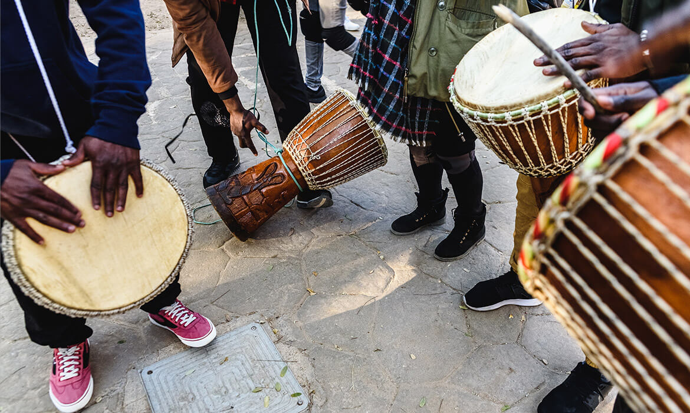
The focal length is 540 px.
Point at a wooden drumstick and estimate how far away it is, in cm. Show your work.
Location: (548, 53)
Endpoints: (499, 4), (604, 110)
Size in the image = sqrt((604 - 499)^2 + (110 - 4)^2) = 149 px
True size: about 30.9 cm
Distance = focal length * true size / size in the image = 540 * 30.9 / 149 = 112.0 cm
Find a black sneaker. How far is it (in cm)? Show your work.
Location: (499, 294)
Endpoints: (462, 297), (540, 301)
Size in the image = sqrt((540 - 462)^2 + (301 - 297)^2) = 78 px
True size: about 30.9 cm
Distance = focal length * true size / size in the image = 540 * 30.9 / 78 = 213.9 cm
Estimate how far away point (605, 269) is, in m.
1.062
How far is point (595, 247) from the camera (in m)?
1.059
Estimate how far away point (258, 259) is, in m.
2.443
